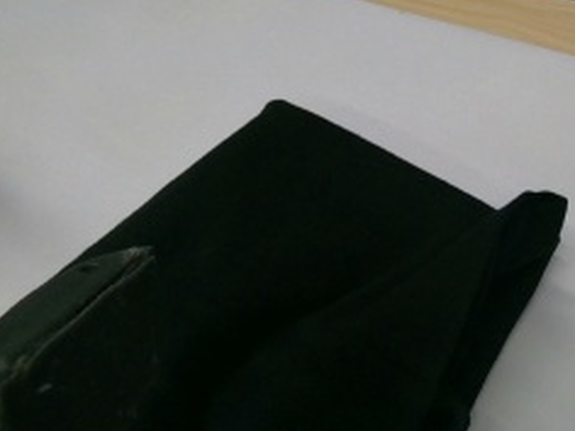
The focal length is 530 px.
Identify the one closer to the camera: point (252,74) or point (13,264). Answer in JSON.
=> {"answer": "point (13,264)"}
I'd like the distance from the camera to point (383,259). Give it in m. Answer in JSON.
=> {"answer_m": 0.235}
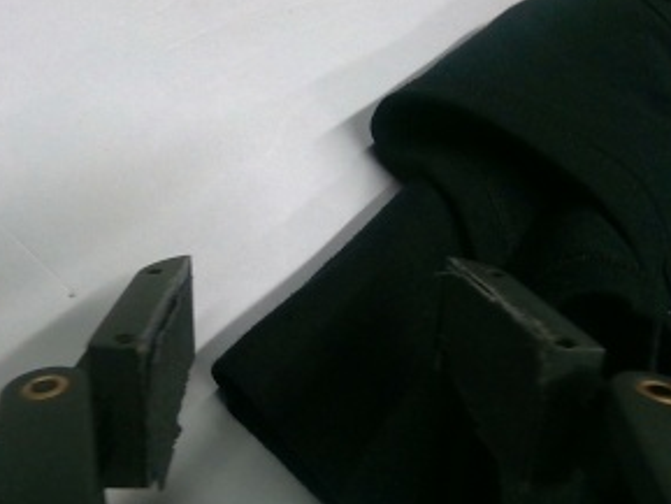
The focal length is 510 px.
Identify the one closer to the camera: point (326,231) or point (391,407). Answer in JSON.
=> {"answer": "point (391,407)"}
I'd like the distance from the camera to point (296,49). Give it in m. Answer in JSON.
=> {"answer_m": 0.184}
